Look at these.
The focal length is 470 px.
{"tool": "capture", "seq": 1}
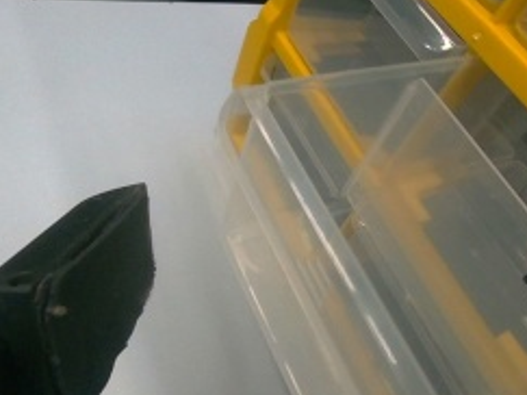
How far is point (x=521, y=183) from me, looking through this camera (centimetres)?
16.9 centimetres
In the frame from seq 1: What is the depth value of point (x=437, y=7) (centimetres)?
18.3 centimetres
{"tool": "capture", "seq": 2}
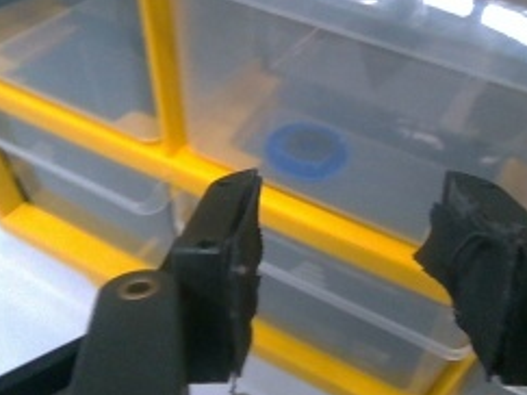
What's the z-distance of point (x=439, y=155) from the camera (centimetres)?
10.7 centimetres
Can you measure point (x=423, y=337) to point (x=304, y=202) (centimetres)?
5.9 centimetres
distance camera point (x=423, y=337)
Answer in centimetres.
15.2 centimetres
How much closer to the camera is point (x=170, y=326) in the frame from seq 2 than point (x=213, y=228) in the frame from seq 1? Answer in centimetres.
27.2 centimetres
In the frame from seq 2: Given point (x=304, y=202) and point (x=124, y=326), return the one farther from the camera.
Point (x=304, y=202)
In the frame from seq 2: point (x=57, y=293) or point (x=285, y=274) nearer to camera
Point (x=285, y=274)
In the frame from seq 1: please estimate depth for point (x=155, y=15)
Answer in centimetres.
45.8 centimetres
